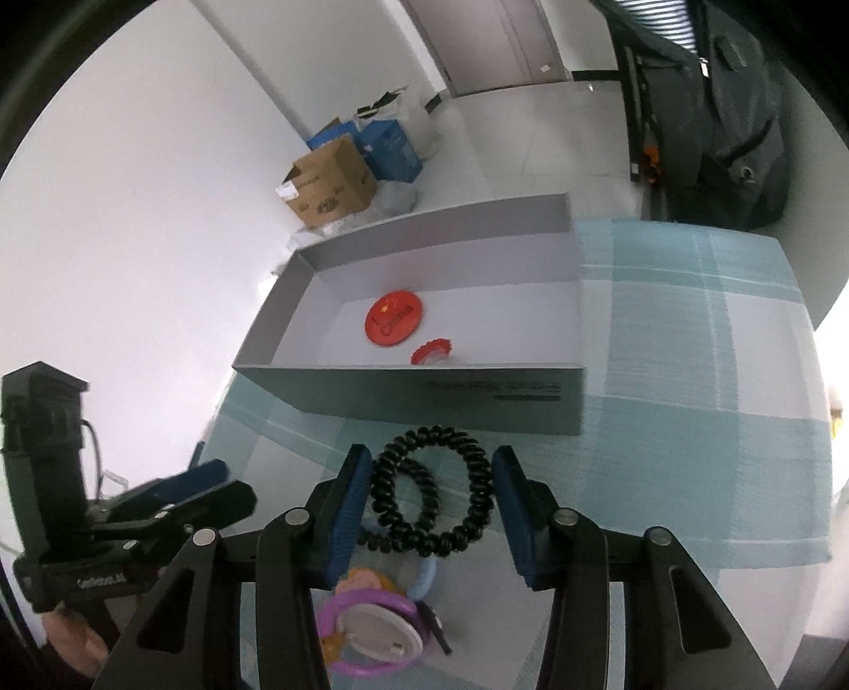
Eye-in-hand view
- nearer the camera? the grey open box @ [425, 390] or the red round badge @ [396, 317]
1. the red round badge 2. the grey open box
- 2
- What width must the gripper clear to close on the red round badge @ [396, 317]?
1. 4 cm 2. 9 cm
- 1
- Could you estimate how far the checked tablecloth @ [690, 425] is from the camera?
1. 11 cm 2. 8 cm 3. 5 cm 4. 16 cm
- 1
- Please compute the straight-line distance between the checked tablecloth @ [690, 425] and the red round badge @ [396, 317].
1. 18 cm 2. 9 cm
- 1
